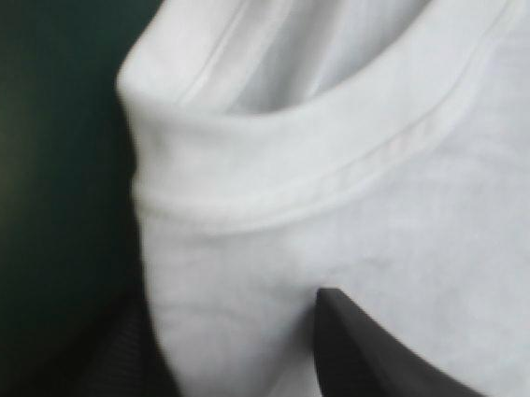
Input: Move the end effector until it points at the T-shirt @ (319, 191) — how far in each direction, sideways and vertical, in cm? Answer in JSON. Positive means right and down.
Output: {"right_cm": 2.2, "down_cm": -3.3}
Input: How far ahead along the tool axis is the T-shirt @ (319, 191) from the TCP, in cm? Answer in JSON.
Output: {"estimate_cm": 0.9}
